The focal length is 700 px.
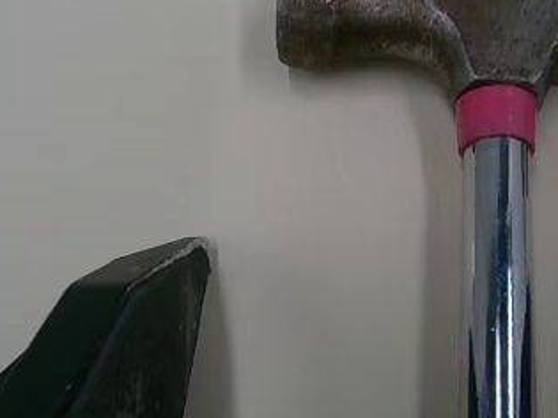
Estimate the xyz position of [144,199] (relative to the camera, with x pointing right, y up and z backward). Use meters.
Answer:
(-0.020, 0.002, -0.114)

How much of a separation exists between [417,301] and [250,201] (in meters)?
0.030

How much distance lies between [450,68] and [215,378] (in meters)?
0.057

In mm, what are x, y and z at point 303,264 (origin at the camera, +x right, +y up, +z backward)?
(4, -8, -106)

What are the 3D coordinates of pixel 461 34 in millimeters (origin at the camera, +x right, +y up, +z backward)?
(27, 26, -101)

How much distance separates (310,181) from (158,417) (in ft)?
0.145

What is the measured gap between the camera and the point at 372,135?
0.113 metres

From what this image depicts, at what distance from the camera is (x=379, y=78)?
117mm

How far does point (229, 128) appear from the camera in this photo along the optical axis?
0.117 m

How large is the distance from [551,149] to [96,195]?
0.240ft

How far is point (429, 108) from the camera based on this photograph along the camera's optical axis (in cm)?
11.4

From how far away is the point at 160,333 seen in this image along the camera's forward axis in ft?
0.275

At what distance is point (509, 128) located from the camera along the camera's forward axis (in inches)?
3.76

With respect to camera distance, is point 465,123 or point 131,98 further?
point 131,98

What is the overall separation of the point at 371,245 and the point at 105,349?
0.048 metres

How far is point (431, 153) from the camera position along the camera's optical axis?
11.1 centimetres

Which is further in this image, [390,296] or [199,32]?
[199,32]

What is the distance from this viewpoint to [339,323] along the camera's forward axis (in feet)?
0.334

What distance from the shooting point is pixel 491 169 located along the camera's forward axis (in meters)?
0.094
